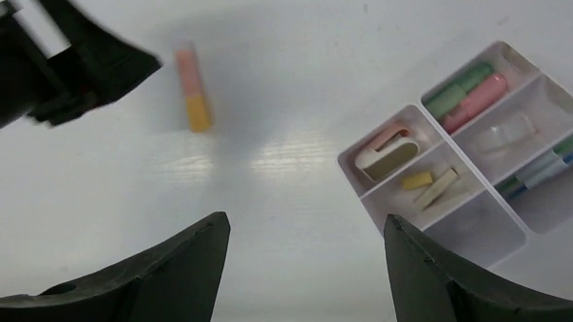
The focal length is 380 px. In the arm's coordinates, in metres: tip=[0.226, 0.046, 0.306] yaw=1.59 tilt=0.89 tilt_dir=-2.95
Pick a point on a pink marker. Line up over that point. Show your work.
Pink marker: pixel (495, 85)
Spot straight below the gripper: (362, 195)
Gap right in the picture ~ 0.127 m
Gap up in the picture ~ 0.109 m
Picture right, in the arm's axes = (cos(yaw), sin(yaw)) = (cos(1.59), sin(1.59)) = (-0.019, 1.000)
Picture up, in the arm's axes = (-sin(yaw), cos(yaw)) = (-1.000, -0.019)
Move = gap right * picture right + gap up * picture up = 0.127 * (-0.019, 1.000) + 0.109 * (-1.000, -0.019) = (-0.111, 0.125) m
Target = tip + move = (0.226, 0.046) + (-0.111, 0.125) = (0.115, 0.171) m
Distance to move = sqrt((-0.111)**2 + 0.125**2) = 0.167 m
Lined up before the move (within 0.02 m)? 0.167 >= 0.02, so no
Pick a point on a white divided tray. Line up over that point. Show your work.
White divided tray: pixel (469, 219)
Spot straight below the gripper: (362, 195)
Gap right in the picture ~ 0.093 m
Gap up in the picture ~ -0.020 m
Picture right, in the arm's axes = (cos(yaw), sin(yaw)) = (cos(1.59), sin(1.59)) = (-0.019, 1.000)
Picture up, in the arm's axes = (-sin(yaw), cos(yaw)) = (-1.000, -0.019)
Move = gap right * picture right + gap up * picture up = 0.093 * (-0.019, 1.000) + (-0.020) * (-1.000, -0.019) = (0.018, 0.093) m
Target = tip + move = (0.226, 0.046) + (0.018, 0.093) = (0.244, 0.139) m
Distance to move = sqrt(0.018**2 + 0.093**2) = 0.095 m
Lined up before the move (within 0.02 m)? 0.095 >= 0.02, so no
